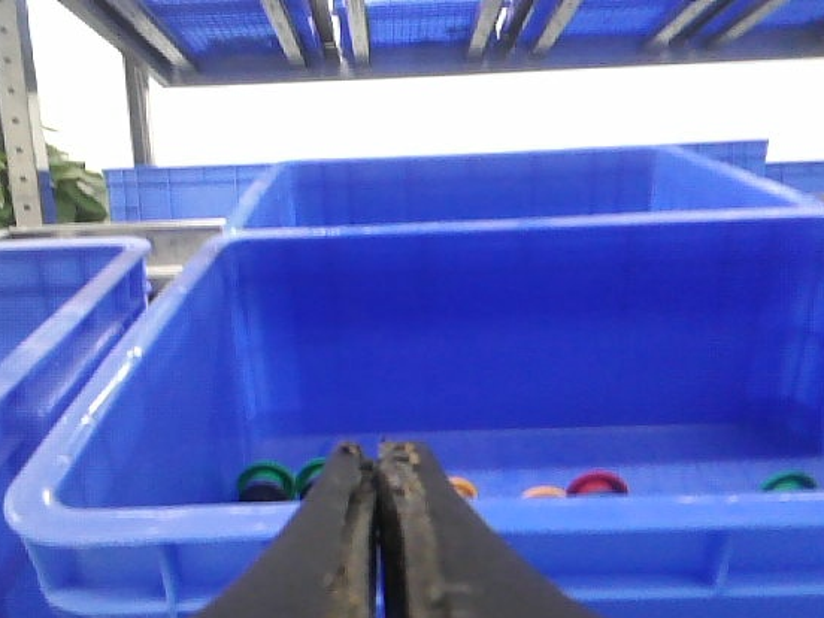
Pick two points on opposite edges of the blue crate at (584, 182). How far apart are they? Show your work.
True size ~ 43.4 cm
Edge pixels: (242, 199), (756, 177)
Apparent size = sqrt((756 - 242)**2 + (199 - 177)**2) = 514 px
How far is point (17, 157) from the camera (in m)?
1.306
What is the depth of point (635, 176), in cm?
80.2
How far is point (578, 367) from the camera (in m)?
0.530
